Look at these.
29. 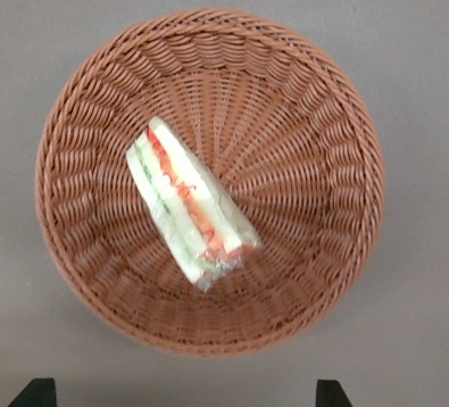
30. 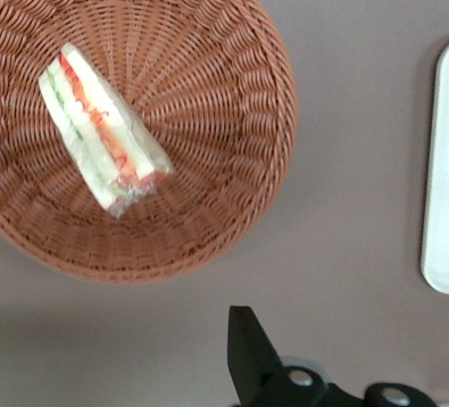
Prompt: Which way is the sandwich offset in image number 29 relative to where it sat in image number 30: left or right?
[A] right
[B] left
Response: A

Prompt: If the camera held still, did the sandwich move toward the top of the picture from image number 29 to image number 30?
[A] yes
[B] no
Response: A

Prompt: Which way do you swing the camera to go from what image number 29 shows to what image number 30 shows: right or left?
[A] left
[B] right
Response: B

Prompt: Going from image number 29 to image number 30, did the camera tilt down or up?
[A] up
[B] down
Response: B

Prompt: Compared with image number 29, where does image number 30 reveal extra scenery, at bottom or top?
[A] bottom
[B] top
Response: A

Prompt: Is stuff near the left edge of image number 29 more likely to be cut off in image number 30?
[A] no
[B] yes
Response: B

